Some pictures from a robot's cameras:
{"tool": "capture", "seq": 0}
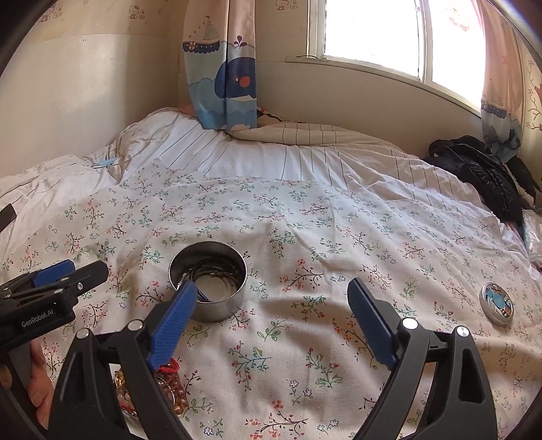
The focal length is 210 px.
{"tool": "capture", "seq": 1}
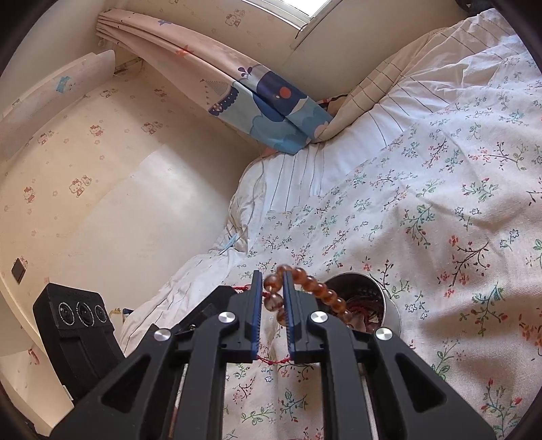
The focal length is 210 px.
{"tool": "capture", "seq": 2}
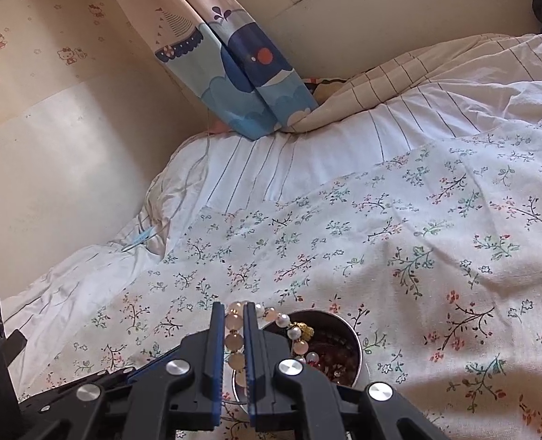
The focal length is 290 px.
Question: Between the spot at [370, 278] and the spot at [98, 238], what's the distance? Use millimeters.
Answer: 811 millimetres.

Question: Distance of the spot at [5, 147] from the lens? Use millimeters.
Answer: 572 millimetres.

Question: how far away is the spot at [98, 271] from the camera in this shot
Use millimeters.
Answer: 531 millimetres.

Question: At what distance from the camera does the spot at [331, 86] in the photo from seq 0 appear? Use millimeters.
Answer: 824 millimetres.

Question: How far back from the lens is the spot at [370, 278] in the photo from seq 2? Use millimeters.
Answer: 256 millimetres.

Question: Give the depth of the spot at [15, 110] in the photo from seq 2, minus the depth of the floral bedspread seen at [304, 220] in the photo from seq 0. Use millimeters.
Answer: 207 millimetres.

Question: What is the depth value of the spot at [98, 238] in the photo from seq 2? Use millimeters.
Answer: 772 millimetres.

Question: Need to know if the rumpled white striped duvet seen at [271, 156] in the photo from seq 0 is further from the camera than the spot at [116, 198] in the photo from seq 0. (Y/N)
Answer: Y.

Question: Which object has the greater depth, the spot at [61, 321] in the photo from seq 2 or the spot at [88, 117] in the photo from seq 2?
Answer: The spot at [88, 117] in the photo from seq 2.

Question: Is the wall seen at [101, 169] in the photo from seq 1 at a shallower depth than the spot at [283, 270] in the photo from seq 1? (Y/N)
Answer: N.

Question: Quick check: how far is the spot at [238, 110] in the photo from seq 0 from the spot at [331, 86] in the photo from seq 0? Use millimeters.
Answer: 468 millimetres.

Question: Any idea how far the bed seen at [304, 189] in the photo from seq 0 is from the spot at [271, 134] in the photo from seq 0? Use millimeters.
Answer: 434 millimetres.

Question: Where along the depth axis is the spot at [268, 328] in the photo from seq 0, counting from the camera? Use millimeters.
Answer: 230 millimetres.

